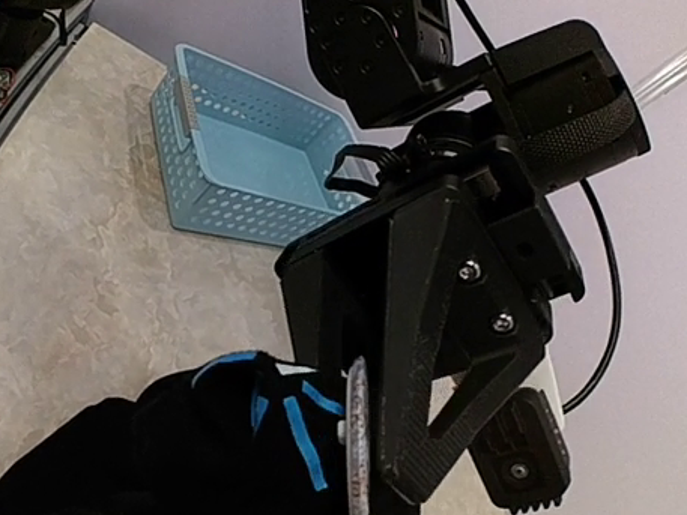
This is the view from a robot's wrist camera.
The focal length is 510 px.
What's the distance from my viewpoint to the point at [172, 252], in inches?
18.3 inches.
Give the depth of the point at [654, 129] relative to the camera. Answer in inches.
28.2 inches.
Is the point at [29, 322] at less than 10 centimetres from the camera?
Nope.
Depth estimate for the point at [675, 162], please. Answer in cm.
66.7 centimetres.
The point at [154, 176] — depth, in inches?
19.8 inches.
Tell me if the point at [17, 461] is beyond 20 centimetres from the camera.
Yep.
